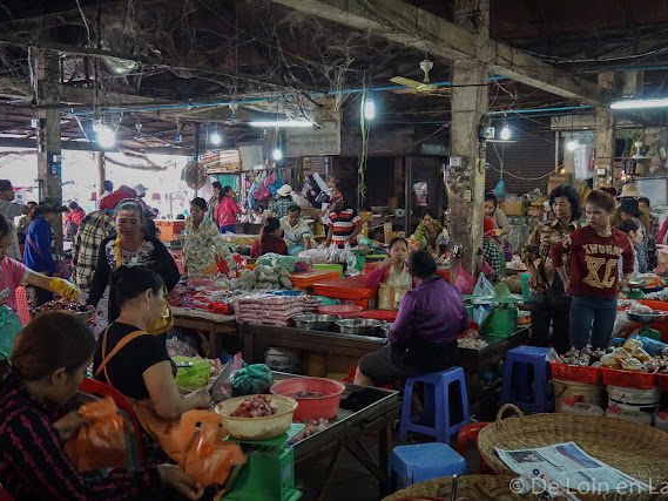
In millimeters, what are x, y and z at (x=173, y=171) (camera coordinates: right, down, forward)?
(-7669, -3751, 29700)

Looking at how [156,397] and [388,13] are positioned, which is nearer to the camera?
[156,397]

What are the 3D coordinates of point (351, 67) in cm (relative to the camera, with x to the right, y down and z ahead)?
(30, -314, 1069)

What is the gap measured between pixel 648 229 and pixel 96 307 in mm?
9356

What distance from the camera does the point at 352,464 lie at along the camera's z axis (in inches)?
200

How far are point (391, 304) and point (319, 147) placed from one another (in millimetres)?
7262

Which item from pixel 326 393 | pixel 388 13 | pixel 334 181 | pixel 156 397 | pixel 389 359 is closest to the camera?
pixel 156 397

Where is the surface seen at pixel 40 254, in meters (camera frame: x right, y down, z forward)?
(-4.27, 0.05, 9.04)

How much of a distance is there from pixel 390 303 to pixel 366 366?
1723mm

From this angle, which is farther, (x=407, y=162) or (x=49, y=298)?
(x=407, y=162)

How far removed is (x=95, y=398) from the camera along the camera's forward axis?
2710 mm

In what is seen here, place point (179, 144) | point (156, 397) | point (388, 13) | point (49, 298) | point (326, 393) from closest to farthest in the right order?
1. point (156, 397)
2. point (326, 393)
3. point (388, 13)
4. point (49, 298)
5. point (179, 144)

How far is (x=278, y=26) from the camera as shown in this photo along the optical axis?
974 cm

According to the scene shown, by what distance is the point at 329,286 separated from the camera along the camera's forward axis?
7.46 m

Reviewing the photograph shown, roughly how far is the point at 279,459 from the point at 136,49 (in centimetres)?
751

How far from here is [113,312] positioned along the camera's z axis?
4275 millimetres

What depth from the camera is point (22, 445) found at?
6.67 ft

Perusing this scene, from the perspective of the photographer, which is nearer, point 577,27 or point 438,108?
point 577,27

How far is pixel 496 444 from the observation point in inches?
140

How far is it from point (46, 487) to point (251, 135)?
60.5 ft

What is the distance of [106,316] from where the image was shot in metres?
5.51

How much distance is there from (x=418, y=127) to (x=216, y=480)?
14.2 meters

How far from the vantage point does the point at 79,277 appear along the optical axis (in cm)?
633
